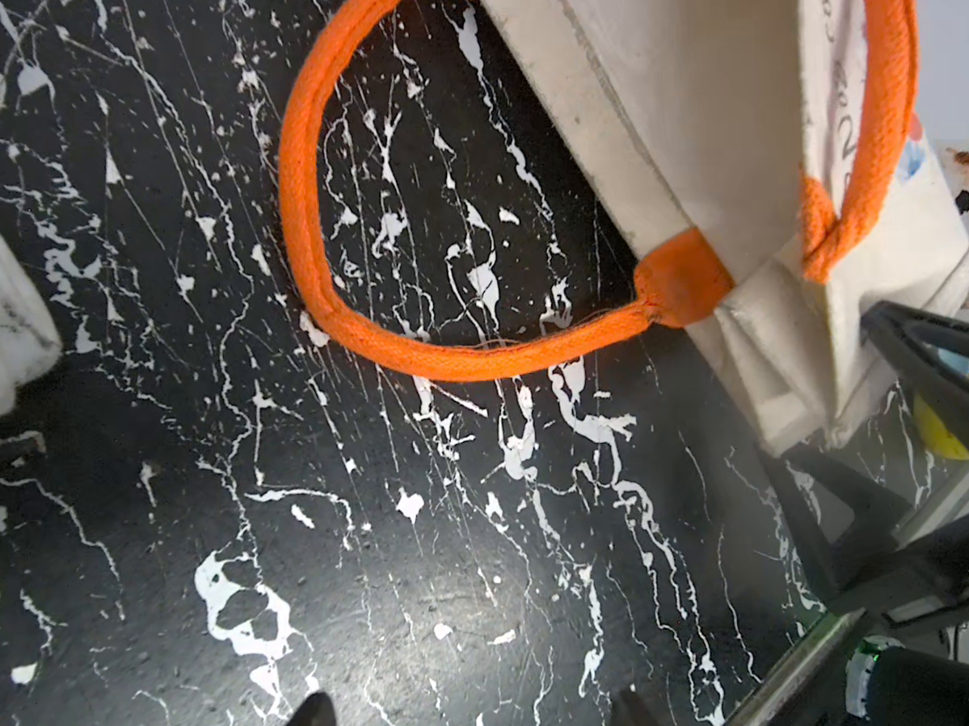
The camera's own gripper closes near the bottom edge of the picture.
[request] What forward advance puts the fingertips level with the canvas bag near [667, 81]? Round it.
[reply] The canvas bag near [667, 81] is 19 centimetres ahead.
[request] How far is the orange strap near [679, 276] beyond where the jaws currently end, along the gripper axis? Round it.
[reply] Still 18 centimetres.
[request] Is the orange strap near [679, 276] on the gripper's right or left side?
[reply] Confirmed: right.
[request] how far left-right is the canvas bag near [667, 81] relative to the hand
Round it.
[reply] 8 centimetres right or so.
